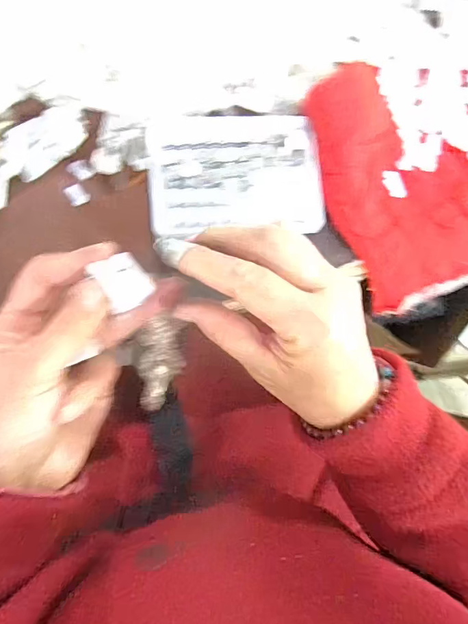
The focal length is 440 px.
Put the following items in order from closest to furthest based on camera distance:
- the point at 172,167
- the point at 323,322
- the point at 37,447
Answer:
the point at 323,322
the point at 37,447
the point at 172,167

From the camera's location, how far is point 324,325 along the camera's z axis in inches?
7.74

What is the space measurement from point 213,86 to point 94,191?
0.13 metres

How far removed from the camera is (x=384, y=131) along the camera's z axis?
373 mm

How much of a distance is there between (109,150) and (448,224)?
0.29 metres

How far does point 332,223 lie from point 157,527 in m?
0.26

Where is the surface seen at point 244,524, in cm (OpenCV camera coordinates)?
(0.6, 12.4, 25.5)

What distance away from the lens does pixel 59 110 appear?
0.35 meters

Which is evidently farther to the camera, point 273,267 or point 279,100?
point 279,100

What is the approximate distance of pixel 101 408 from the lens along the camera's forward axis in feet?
0.85

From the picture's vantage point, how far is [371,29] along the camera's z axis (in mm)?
377

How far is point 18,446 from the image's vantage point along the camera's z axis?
214 mm

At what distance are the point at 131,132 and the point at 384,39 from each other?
0.23m

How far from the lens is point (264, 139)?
1.149 feet

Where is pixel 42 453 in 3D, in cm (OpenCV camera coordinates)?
(-9.8, 7.2, 22.3)

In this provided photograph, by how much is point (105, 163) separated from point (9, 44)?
0.365ft

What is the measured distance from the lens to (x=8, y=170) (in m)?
0.34

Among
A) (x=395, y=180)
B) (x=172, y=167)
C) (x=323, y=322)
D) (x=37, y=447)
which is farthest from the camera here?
(x=395, y=180)

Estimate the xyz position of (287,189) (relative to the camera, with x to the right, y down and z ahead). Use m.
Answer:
(0.042, -0.098, 0.348)

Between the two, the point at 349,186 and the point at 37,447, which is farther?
the point at 349,186

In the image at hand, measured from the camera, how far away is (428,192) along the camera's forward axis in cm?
37.9

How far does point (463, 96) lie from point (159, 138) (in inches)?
10.82

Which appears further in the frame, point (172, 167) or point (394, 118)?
point (394, 118)
